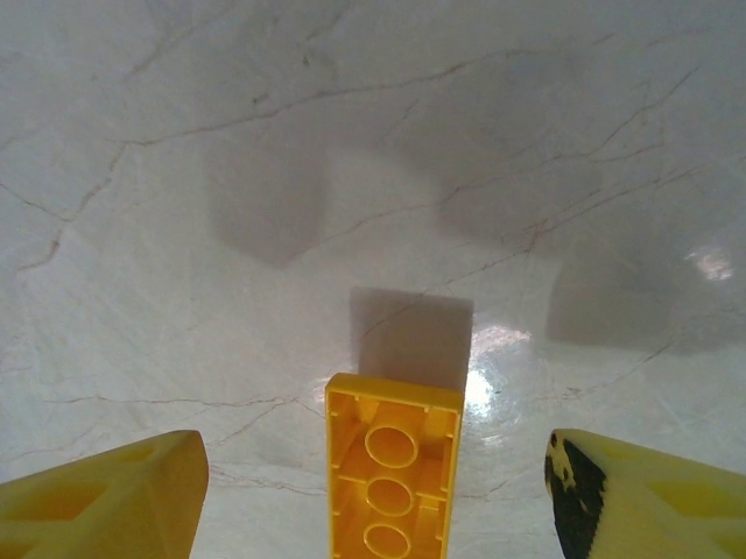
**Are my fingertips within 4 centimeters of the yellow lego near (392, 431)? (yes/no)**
yes

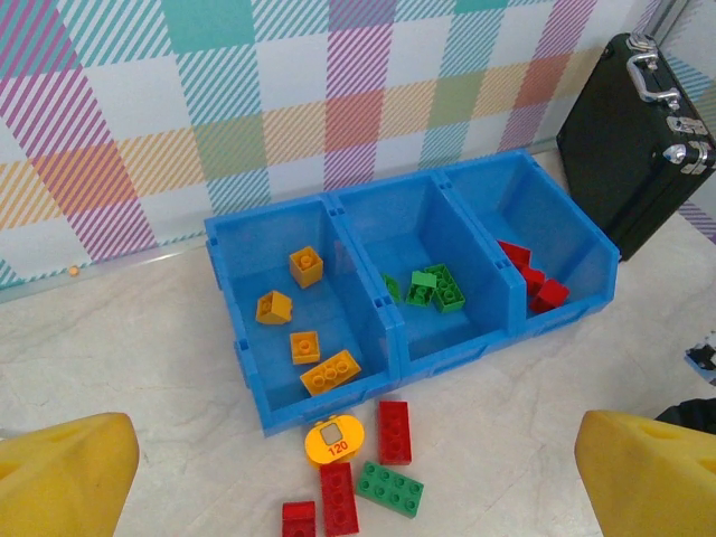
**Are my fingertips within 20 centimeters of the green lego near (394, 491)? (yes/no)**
no

